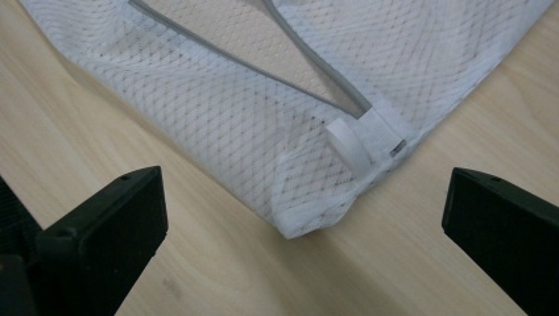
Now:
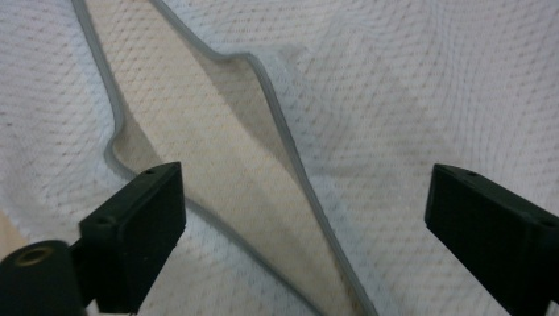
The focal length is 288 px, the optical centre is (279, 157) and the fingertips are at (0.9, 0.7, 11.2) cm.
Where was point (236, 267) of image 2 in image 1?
[226, 71]
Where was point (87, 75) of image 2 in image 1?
out of view
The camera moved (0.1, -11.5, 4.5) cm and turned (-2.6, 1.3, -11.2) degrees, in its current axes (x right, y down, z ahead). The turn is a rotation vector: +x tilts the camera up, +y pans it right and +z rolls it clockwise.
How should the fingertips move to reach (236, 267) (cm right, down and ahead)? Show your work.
Same point in image 1: (226, 71)
Lens distortion: small
Corrected for the turn = (226, 71) rotated by (2.6, -1.3, 11.2) degrees = (238, 47)
Shift in y = 47 - 267 = -220 px
Pixels from centre = 47 - 157 = -110 px
Depth = (focal length * move down - pixels from centre * move ahead) / shift = (288 * (-11.5) - (-110) * 4.5) / (-220) = (-3312 - (-495)) / (-220) = -2817 / (-220) = 12.8 cm
Right of the camera = (x - centre x) * depth / focal length = (236 - 279) * 12.8 / 288 = -1.9 cm
Down from the camera = (y - centre y) * depth / focal length = (267 - 157) * 12.8 / 288 = 4.9 cm
Offset = (right, down, depth) - fingertips = (-1.9, 4.9, 12.8) - (0.9, 0.7, 11.2) = (-2.8, 4.2, 1.6) cm
Between the fingers? no
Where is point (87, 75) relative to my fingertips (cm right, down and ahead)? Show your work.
Same point in image 1: out of view, so can't triangulate
Depth by eye ≈ 15.4 cm
Right of the camera = (x - centre x) * depth / focal length = (87 - 279) * 15.4 / 288 = -10.3 cm
Down from the camera = (y - centre y) * depth / focal length = (75 - 157) * 15.4 / 288 = -4.4 cm
Offset = (right, down, depth) - fingertips = (-10.3, -4.4, 15.4) - (0.9, 0.7, 11.2) = (-11.2, -5.1, 4.2) cm
Between the fingers? no
